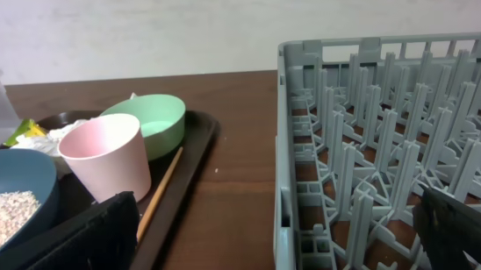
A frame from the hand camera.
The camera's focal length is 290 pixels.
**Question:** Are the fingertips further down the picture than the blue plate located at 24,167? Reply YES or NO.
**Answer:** YES.

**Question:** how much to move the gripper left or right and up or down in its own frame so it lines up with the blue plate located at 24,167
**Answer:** Left by 289 mm and down by 125 mm.

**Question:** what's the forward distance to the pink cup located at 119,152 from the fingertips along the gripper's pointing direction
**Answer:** 150 mm.

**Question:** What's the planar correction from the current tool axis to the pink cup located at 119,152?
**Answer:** Left by 142 mm and down by 73 mm.

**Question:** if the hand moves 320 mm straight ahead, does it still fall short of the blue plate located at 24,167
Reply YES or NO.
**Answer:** NO.

